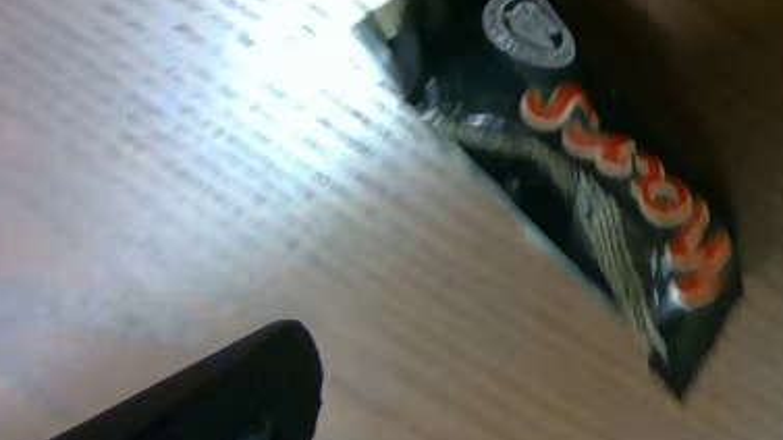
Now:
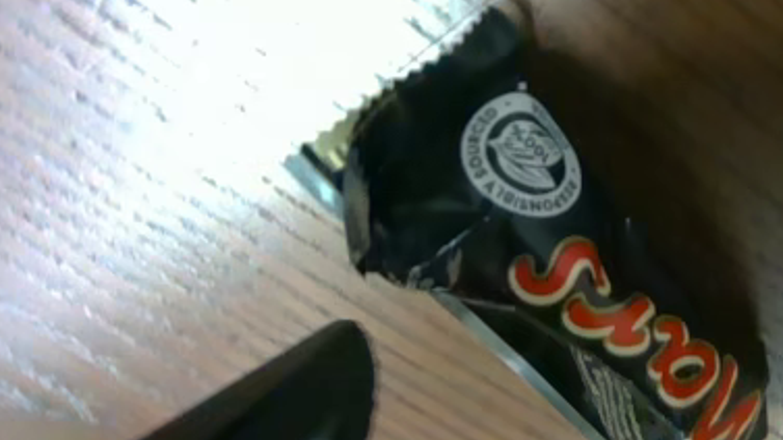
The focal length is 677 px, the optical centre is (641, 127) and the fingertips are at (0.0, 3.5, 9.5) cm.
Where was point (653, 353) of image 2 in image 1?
[635, 177]
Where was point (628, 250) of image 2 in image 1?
[613, 108]
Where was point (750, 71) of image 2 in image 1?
out of view
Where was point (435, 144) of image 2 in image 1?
[460, 21]
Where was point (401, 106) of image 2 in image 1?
out of view
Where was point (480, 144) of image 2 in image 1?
[498, 14]
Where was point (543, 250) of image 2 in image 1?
[546, 88]
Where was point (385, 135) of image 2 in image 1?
[425, 11]
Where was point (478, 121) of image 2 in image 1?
[496, 0]
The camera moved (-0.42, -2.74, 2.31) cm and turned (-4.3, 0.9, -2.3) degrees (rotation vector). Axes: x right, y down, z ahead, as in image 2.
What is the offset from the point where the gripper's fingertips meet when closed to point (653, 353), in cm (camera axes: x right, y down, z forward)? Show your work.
Match in image 1: (635, 177)
Lens distortion: small
Corrected for the turn = (635, 177) rotated by (4.3, -0.9, 2.3) degrees = (623, 126)
Parallax in y = 126 - 353 = -227 px
Pixels from centre = 126 - 127 = -1 px
Depth = (focal length × move down - pixels from centre × move ahead) / parallax = (677 × (-2.74) - (-1) × 2.31) / (-227) = (-1854.98 - (-2.31)) / (-227) = -1852.67 / (-227) = 8.2 cm
Right of the camera = (x - centre x) × depth / focal length = (653 - 641) × 8.2 / 677 = 0.1 cm
Down from the camera = (y - centre y) × depth / focal length = (353 - 127) × 8.2 / 677 = 2.7 cm
From the fingertips = (right, down, depth) - fingertips = (0.1, 2.7, 8.2) - (0.0, 3.5, 9.5) = (0.1, -0.8, -1.3) cm
If I closed now, would that point be between the fingertips? maybe
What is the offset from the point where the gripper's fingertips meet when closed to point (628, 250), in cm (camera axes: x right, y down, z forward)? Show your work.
Match in image 1: (613, 108)
Lens distortion: small
Corrected for the turn = (613, 108) rotated by (4.3, -0.9, 2.3) degrees = (604, 56)
Parallax in y = 56 - 250 = -194 px
Pixels from centre = 56 - 127 = -71 px
Depth = (focal length × move down - pixels from centre × move ahead) / parallax = (677 × (-2.74) - (-71) × 2.31) / (-194) = (-1854.98 - (-164.01)) / (-194) = -1690.97 / (-194) = 8.7 cm
Right of the camera = (x - centre x) × depth / focal length = (628 - 641) × 8.7 / 677 = -0.2 cm
Down from the camera = (y - centre y) × depth / focal length = (250 - 127) × 8.7 / 677 = 1.6 cm
From the fingertips = (right, down, depth) - fingertips = (-0.2, 1.6, 8.7) - (0.0, 3.5, 9.5) = (-0.2, -1.9, -0.8) cm
If I closed now, would that point be between the fingertips? no
